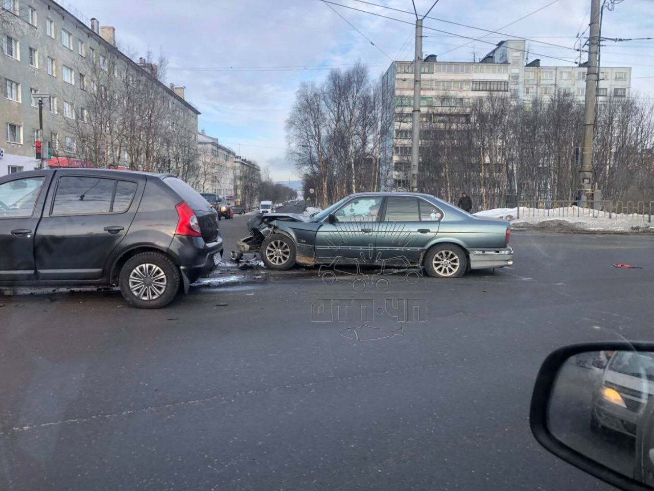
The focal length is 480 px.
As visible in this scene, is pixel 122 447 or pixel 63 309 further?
pixel 63 309

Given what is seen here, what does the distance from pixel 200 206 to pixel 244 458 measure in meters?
4.83

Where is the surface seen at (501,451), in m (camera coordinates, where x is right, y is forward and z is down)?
(1.06, 2.91, 1.25)

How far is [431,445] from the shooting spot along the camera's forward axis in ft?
9.77

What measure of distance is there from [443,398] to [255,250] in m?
6.71

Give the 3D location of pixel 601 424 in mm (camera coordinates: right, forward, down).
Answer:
(923, 1615, 600)

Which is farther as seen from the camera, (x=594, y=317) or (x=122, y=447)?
(x=594, y=317)

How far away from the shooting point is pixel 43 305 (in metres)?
6.51

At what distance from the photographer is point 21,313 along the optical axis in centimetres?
607

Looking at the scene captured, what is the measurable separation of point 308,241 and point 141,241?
11.1 ft

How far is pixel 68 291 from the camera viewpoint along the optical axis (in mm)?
7379

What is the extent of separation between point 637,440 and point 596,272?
9.19 m

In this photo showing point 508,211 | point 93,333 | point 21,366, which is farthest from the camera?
point 508,211

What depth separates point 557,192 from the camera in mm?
41000

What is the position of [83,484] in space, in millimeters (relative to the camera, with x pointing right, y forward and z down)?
(-1301, 2568, 1277)

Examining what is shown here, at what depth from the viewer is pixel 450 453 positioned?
2.89 m

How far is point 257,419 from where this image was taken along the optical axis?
3.30 metres

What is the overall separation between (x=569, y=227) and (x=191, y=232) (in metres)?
19.3

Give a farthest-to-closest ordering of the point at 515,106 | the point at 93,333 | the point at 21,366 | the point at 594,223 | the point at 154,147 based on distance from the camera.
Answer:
the point at 515,106, the point at 154,147, the point at 594,223, the point at 93,333, the point at 21,366

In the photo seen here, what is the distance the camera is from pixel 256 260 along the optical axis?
1049cm

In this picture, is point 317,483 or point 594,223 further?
point 594,223

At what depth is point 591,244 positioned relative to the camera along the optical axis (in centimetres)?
1530

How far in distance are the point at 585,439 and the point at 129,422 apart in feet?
9.20
